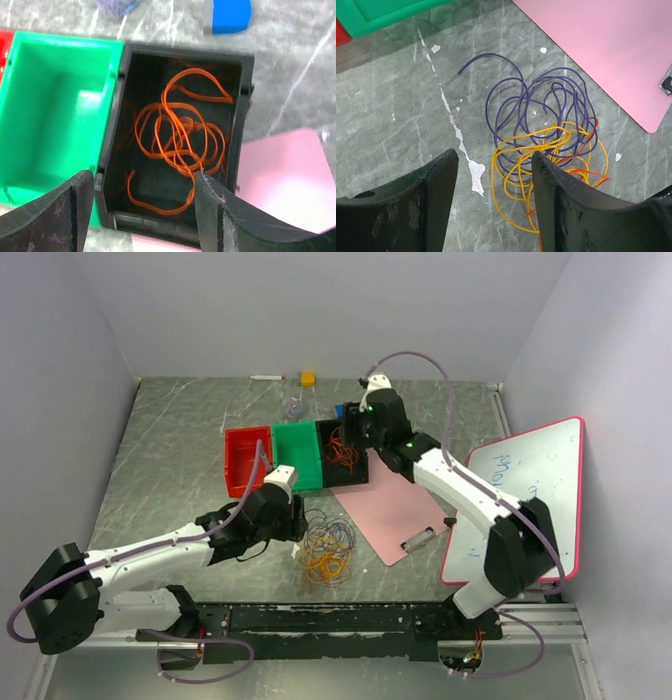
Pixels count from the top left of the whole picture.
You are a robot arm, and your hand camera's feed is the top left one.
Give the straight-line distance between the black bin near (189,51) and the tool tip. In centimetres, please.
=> about 16.4 centimetres
